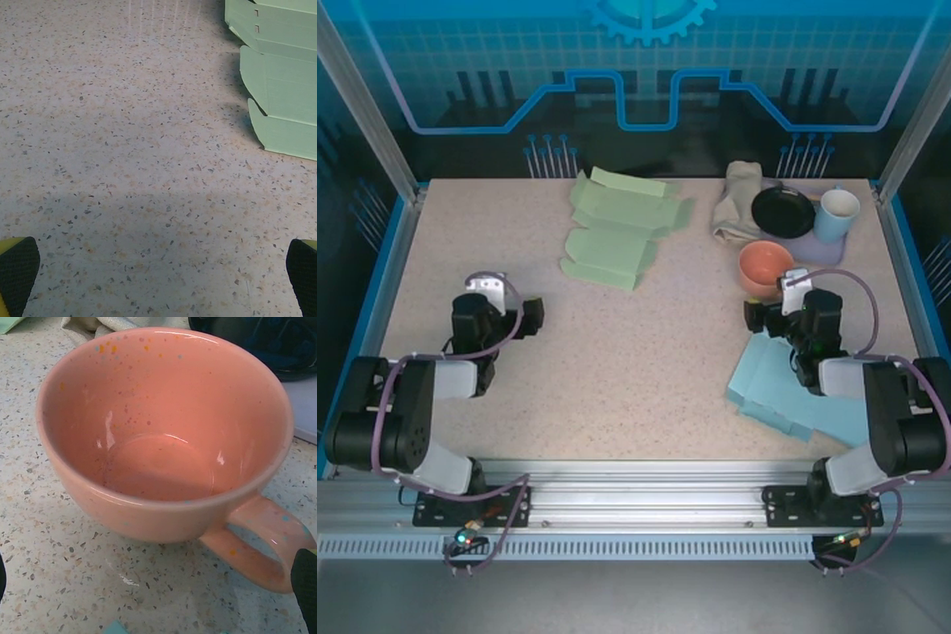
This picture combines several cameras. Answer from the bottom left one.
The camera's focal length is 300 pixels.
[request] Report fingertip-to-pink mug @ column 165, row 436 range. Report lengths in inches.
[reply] 4.7 inches away.
